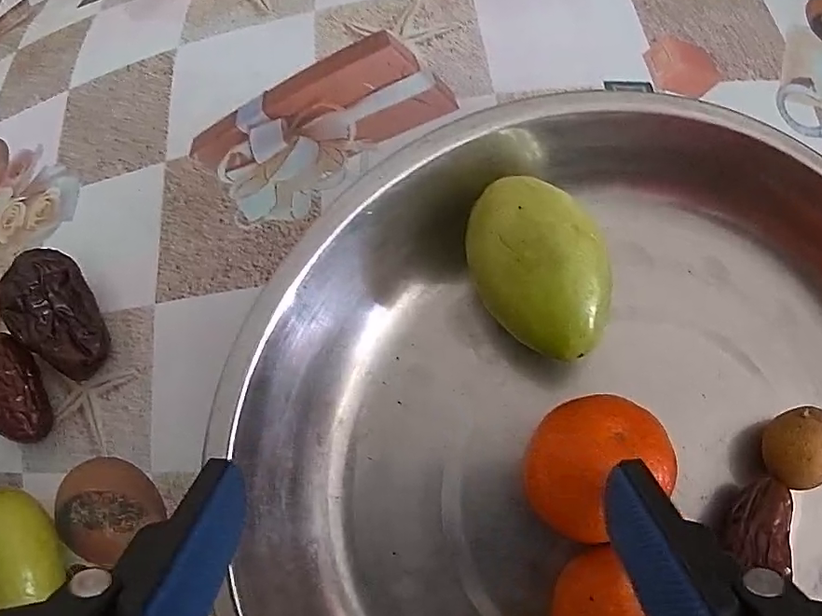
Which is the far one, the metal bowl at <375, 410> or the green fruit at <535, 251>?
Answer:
the metal bowl
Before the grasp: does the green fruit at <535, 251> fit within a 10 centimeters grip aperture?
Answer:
yes
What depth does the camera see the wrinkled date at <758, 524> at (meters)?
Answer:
0.127 meters
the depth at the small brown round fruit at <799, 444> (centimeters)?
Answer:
13.1 centimeters
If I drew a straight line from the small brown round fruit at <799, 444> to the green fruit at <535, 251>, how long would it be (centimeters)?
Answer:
9.3 centimeters
